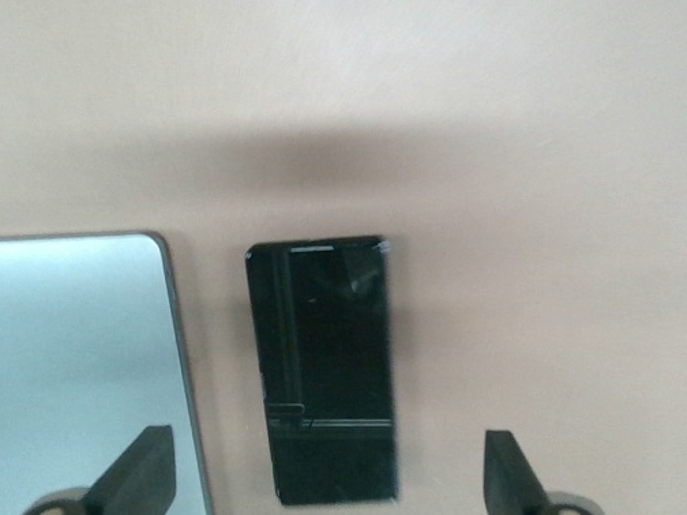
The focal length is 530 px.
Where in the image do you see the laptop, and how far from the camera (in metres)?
(55, 384), 0.290 metres

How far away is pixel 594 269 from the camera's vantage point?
0.272 meters

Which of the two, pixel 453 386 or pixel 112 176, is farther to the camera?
pixel 453 386

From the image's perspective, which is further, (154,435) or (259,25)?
(259,25)

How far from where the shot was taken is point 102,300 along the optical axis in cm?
27.5

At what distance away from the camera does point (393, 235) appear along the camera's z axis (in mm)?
270

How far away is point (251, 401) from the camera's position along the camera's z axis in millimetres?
301

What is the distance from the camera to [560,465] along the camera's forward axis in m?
0.307

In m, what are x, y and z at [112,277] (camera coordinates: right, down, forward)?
(-0.116, 0.010, 0.271)

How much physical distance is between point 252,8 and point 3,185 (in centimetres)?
15.1

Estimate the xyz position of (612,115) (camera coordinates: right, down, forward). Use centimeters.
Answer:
(13.1, -6.9, 24.8)

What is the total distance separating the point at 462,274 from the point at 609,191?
0.085 m

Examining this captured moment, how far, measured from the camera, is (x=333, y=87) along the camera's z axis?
0.249 m

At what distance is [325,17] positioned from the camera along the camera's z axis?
0.787 ft

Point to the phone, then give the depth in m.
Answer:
(329, 364), 0.284 m

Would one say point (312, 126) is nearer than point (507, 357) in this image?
Yes

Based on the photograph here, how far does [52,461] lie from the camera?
0.305 m

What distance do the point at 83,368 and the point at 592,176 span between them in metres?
0.283

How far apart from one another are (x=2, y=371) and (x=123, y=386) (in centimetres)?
6.4

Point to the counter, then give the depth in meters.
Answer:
(340, 85), 0.249 meters
